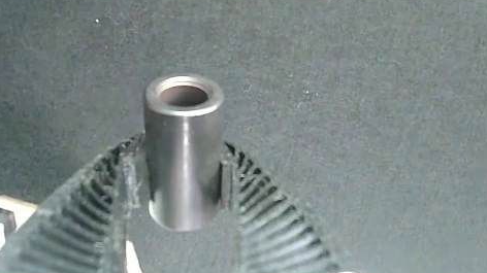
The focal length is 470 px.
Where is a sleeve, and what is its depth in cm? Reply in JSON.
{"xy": [183, 136], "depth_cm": 11.1}
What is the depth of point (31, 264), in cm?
8.5
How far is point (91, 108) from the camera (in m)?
0.22
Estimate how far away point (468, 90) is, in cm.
26.2
